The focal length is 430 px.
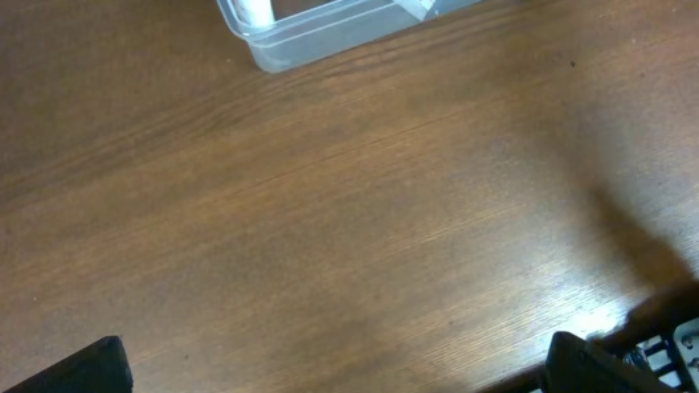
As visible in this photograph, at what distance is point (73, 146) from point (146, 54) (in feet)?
0.356

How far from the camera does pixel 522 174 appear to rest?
1.353 feet

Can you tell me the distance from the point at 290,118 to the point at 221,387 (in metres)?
0.250

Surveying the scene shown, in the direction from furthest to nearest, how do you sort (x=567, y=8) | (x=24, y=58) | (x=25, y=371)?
(x=567, y=8)
(x=24, y=58)
(x=25, y=371)

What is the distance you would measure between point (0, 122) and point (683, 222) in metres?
0.653

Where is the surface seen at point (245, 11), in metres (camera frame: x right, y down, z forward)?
(-0.079, -0.140, 0.326)

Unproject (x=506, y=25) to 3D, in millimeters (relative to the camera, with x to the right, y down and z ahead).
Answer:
(155, -169, 429)

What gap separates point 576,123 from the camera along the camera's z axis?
421 mm

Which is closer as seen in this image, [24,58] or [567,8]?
[24,58]

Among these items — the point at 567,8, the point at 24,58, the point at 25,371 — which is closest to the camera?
the point at 25,371

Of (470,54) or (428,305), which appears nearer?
(428,305)

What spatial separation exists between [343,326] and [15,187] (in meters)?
0.324

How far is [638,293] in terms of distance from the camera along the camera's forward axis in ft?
1.328

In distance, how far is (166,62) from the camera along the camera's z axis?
1.327ft

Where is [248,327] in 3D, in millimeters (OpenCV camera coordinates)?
(-90, 117, 380)

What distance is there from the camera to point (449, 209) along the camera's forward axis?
1.325ft

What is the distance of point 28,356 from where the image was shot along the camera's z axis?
365 millimetres

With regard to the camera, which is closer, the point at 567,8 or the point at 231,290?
the point at 231,290

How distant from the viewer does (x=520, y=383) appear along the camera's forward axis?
1.275 ft

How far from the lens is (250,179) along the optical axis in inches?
15.59

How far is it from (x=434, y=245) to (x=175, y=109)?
0.273 meters

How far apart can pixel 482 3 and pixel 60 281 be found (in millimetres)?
476

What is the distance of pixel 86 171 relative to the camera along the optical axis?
38.8 centimetres
